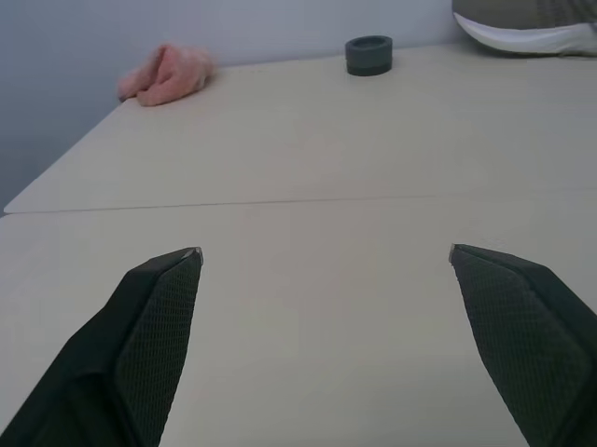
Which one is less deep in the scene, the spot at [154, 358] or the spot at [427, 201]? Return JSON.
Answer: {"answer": "spot at [154, 358]"}
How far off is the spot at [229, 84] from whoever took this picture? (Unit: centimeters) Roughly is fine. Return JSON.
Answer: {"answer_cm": 55}
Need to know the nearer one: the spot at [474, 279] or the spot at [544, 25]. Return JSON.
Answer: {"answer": "spot at [474, 279]"}
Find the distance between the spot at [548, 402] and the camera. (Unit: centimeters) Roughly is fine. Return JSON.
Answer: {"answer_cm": 6}
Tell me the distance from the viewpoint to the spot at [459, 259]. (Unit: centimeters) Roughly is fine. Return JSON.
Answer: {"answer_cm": 10}
